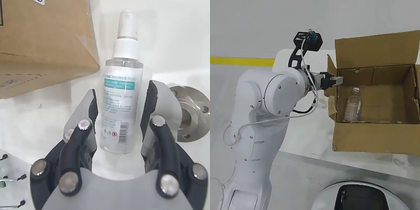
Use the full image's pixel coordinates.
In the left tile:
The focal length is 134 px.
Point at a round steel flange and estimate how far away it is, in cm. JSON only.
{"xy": [194, 118], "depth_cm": 11.0}
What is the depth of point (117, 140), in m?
0.13
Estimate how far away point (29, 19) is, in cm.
9.6
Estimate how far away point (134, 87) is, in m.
0.12
